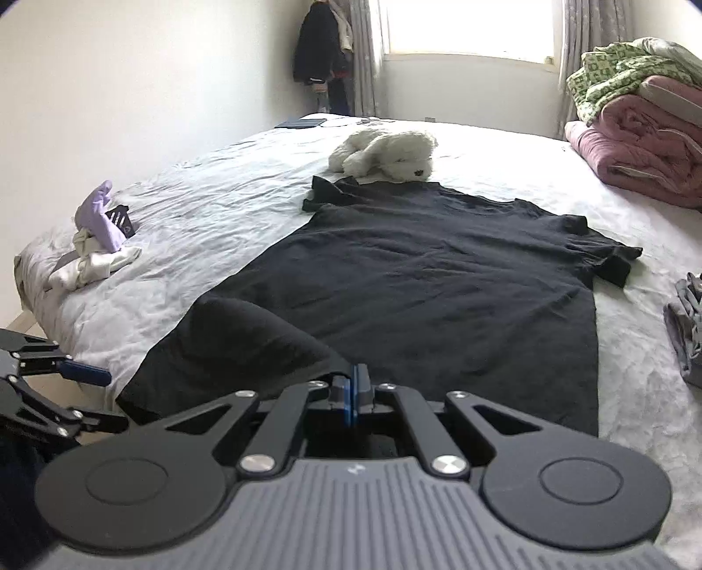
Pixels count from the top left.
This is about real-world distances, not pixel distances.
Measured point to point, point (316, 76) and point (565, 140) are 1.98 metres apart.
The estimated depth of point (100, 380) from the camera is 0.23 metres.
Of point (127, 166) and point (565, 140), the one in front from the camera's view is point (127, 166).
Straight-line distance, point (127, 166) to point (213, 375): 1.81 metres.
Depth-wise, of point (316, 76) and point (213, 375), the nearer is point (213, 375).
Point (204, 135) is at a depth of 1.82 metres.
